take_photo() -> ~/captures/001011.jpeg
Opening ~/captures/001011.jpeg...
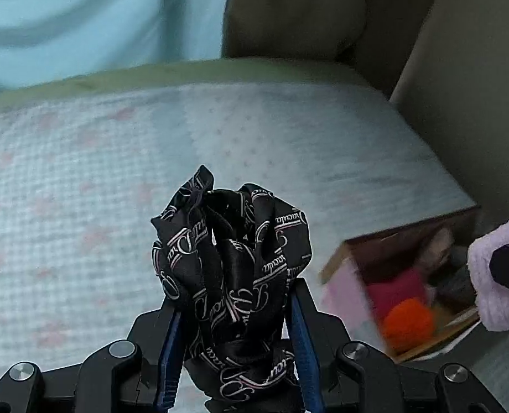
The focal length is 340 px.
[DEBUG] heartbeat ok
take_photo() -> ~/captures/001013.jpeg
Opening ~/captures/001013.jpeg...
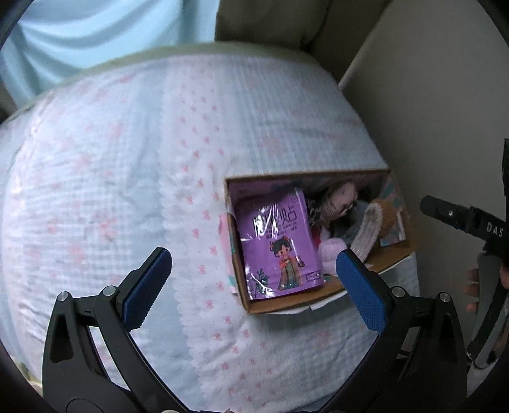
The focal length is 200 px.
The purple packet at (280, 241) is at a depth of 11.1 in.
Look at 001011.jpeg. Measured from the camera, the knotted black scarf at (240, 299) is 4.2 in away.
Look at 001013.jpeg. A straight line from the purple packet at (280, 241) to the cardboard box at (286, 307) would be 3.8 in long.
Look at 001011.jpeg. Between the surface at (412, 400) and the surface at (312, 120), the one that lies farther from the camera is the surface at (312, 120).
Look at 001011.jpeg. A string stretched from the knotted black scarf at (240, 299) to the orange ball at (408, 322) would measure 15.9 in.
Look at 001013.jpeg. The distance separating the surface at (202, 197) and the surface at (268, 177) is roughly 5.6 in.
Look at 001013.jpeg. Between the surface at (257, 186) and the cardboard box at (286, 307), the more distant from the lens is the surface at (257, 186).
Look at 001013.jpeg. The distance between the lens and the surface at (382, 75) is 18.1 in.
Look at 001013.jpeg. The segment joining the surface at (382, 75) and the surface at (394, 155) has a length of 11.2 in.
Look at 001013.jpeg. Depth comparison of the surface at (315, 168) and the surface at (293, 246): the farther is the surface at (315, 168).
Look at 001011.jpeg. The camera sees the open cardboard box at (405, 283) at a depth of 19.2 in.
